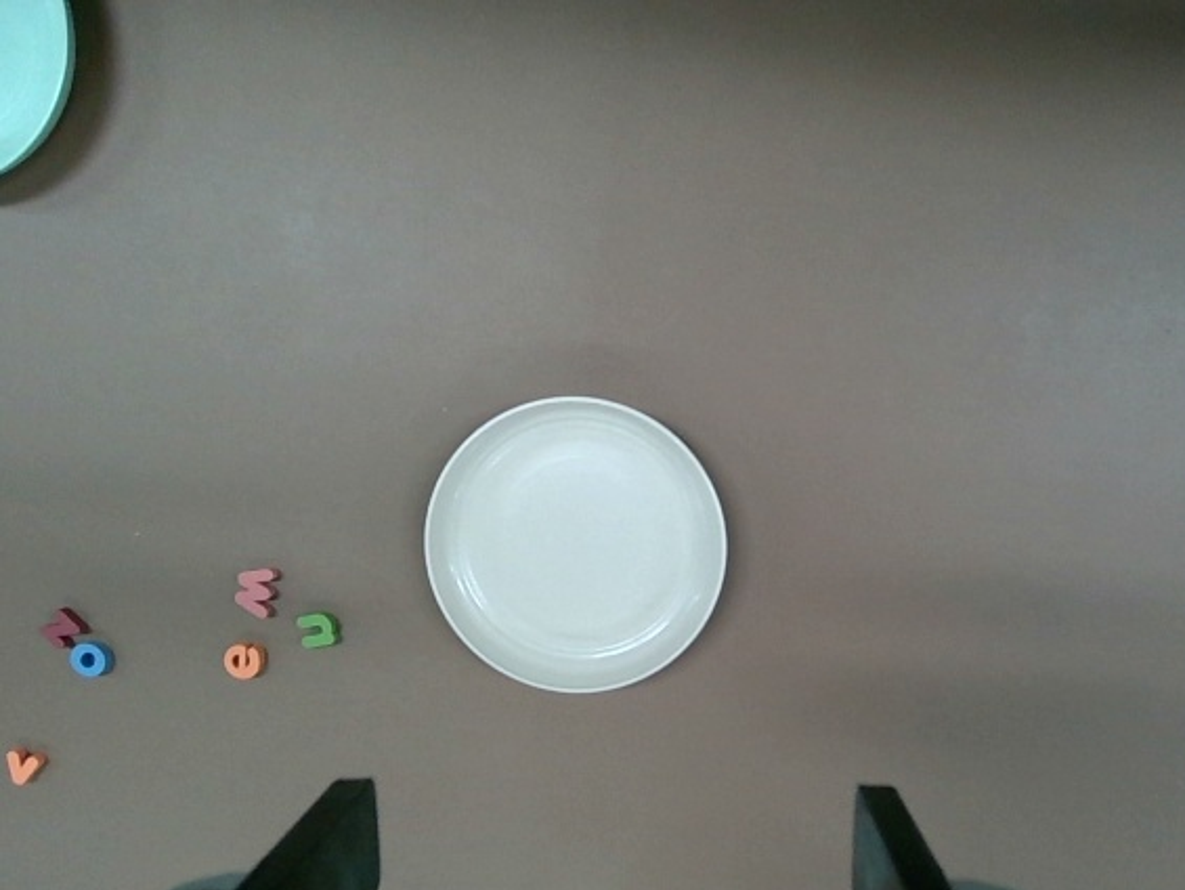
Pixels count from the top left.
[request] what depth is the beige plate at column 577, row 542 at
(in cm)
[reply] 55.3
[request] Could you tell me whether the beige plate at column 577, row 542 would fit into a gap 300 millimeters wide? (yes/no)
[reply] yes
